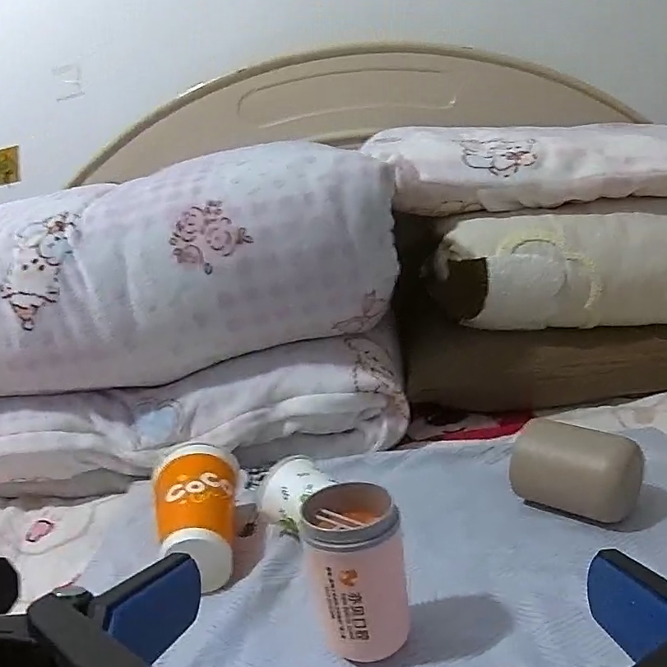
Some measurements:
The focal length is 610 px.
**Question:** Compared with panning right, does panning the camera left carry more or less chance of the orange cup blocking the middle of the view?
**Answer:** more

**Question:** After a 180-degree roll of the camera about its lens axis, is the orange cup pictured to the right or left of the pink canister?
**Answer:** right

